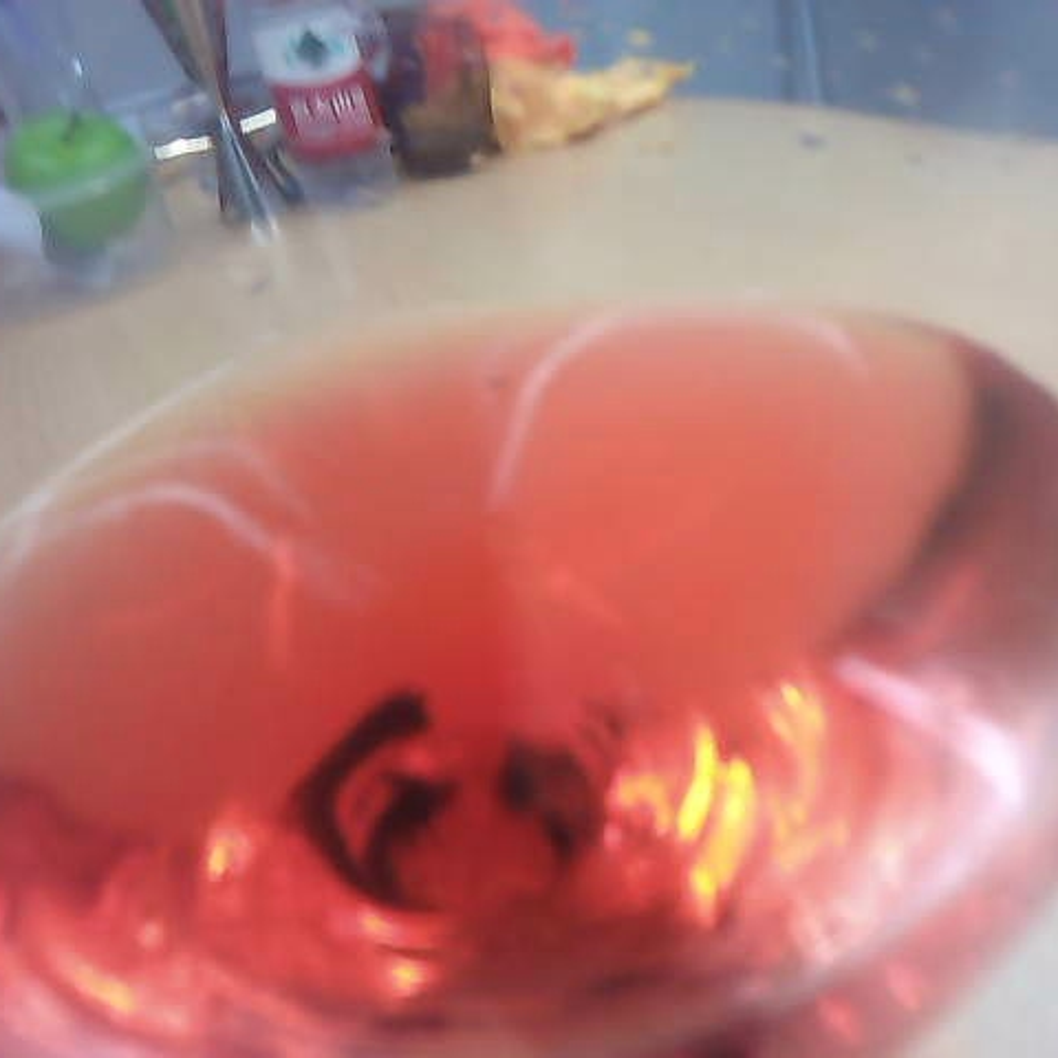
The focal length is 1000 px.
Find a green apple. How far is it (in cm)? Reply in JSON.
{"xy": [73, 159], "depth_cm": 62.4}
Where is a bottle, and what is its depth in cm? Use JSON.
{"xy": [318, 45], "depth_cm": 68.9}
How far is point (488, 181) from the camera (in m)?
0.79
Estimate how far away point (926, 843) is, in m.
0.22
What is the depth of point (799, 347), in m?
0.44
